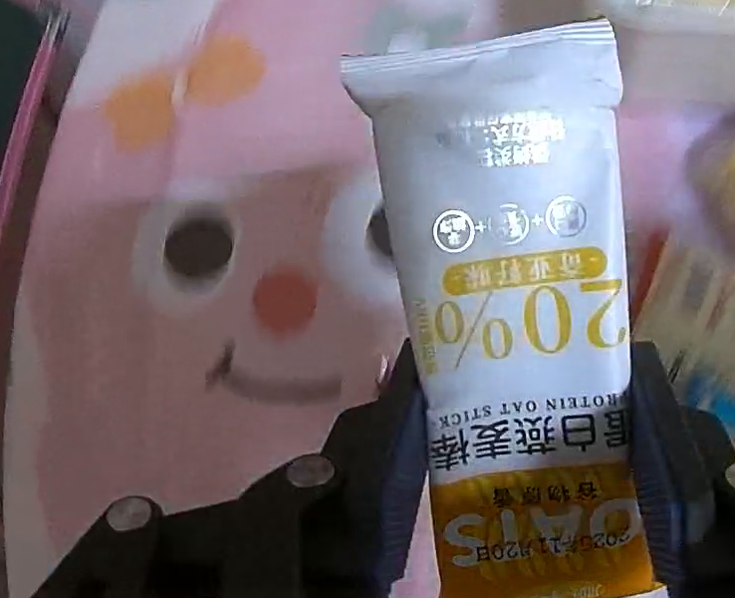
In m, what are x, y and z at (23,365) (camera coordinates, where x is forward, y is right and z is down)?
(0.330, -0.212, 0.047)

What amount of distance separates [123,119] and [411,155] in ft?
1.031

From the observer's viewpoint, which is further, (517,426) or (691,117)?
(691,117)

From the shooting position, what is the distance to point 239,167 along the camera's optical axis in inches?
12.86

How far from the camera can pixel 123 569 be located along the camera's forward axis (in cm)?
6.9

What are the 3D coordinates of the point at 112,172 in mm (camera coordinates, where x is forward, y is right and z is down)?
(347, -159, -69)

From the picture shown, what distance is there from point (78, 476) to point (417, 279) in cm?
28.3

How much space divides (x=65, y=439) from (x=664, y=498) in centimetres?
32.4

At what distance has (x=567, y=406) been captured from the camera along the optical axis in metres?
0.102

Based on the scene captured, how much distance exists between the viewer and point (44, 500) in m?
0.306

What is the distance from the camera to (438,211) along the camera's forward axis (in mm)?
103

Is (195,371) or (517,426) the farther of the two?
(195,371)

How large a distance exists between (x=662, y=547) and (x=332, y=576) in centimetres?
4.5

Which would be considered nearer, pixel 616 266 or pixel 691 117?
pixel 616 266

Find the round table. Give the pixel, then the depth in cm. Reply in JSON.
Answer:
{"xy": [107, 149], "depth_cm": 35.4}

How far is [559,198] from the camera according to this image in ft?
0.324

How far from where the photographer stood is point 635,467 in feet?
0.317

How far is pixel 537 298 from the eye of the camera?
10.1 centimetres
